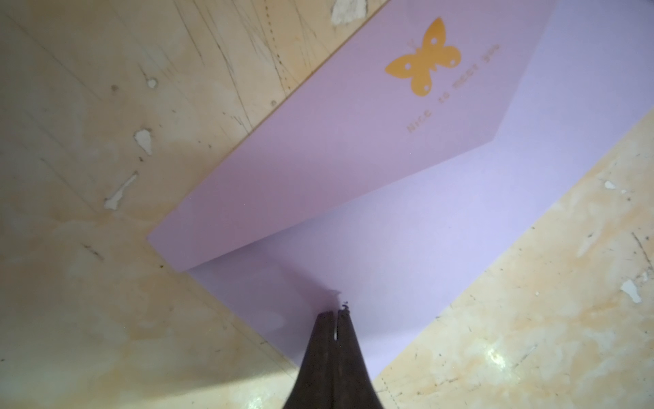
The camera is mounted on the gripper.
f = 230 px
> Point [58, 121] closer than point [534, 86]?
Yes.
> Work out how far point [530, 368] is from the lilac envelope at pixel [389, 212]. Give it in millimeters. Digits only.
123
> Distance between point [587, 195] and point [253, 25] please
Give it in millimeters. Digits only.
159
